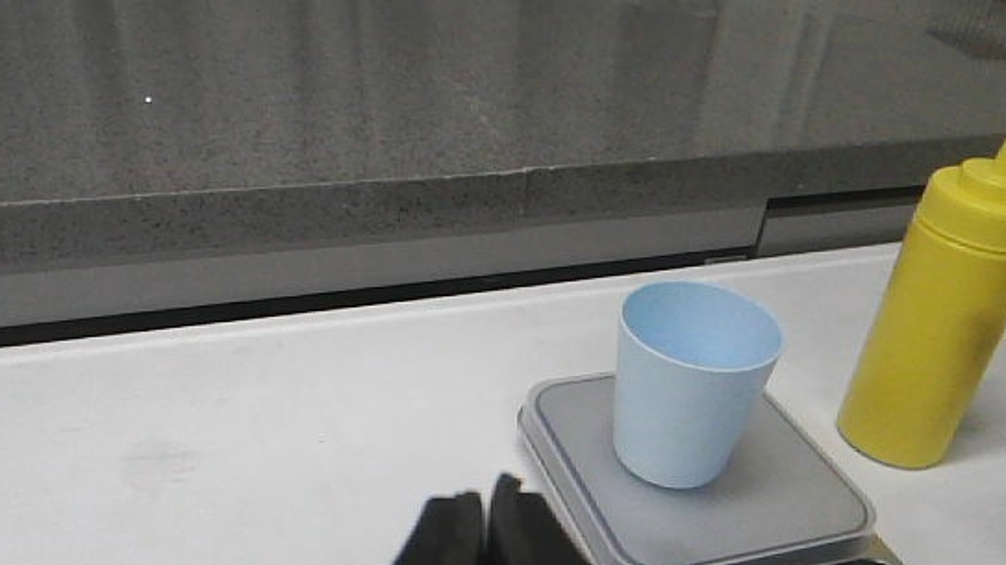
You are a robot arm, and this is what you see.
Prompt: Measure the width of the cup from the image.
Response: roughly 67mm

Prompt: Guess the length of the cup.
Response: Approximately 100mm.

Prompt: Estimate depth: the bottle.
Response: 435mm, roughly.

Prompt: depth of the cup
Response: Somewhere near 453mm.

